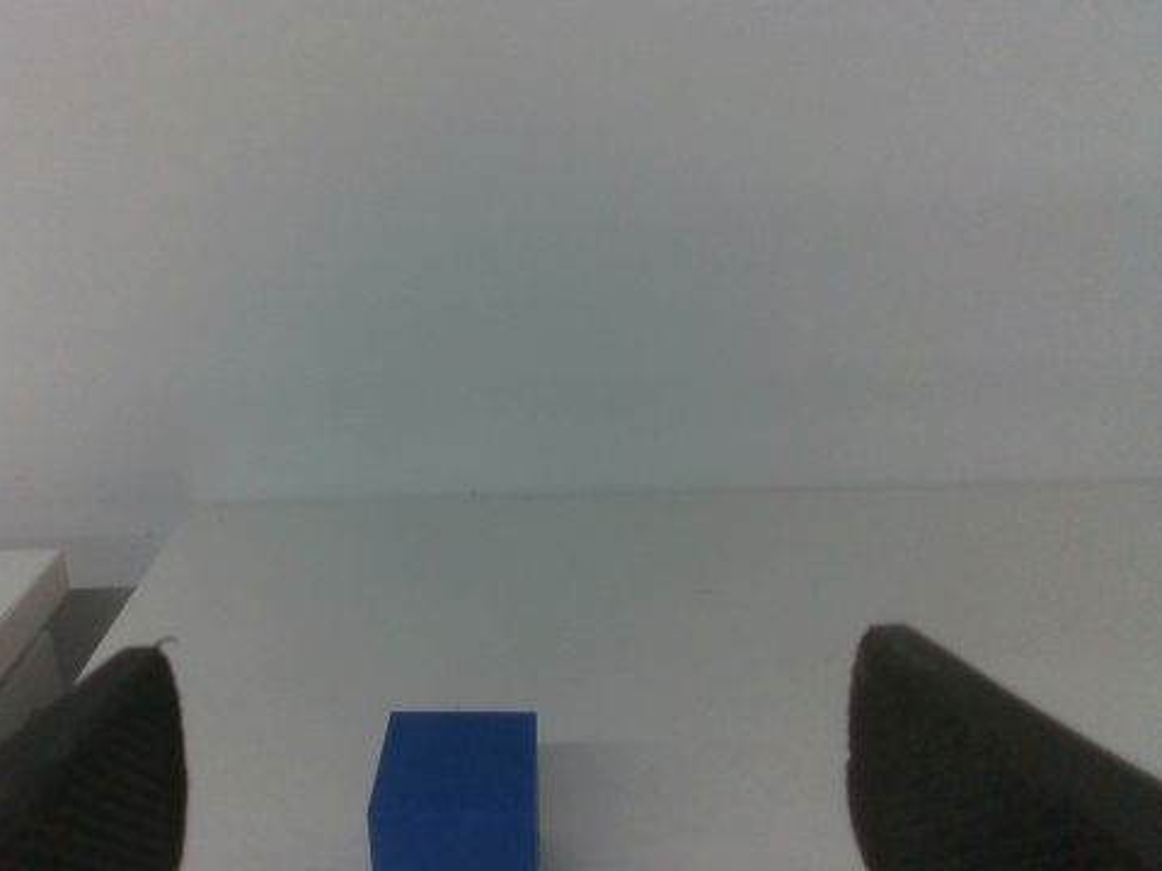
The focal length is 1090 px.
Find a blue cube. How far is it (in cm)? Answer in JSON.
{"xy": [458, 782], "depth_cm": 34.9}
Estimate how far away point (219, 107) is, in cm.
58.2
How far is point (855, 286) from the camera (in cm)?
60.7
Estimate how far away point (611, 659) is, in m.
0.495
